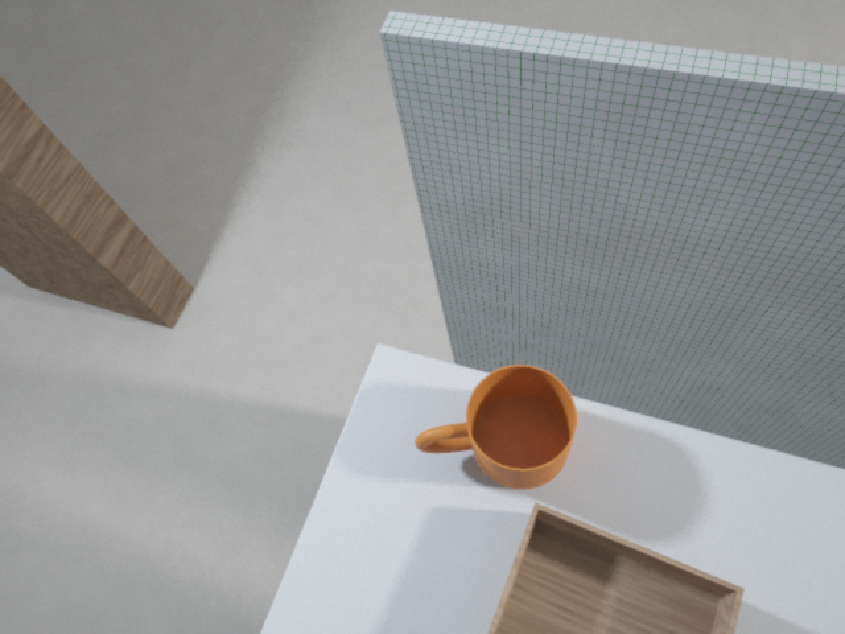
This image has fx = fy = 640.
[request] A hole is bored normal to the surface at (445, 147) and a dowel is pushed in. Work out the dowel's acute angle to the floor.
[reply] 0°
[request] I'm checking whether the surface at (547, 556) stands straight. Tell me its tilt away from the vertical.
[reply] 90°
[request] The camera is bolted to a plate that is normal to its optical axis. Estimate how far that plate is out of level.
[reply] 28°
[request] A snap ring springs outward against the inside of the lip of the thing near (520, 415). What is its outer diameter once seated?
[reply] 0.070 meters
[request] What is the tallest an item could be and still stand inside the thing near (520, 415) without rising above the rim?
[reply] 0.053 meters
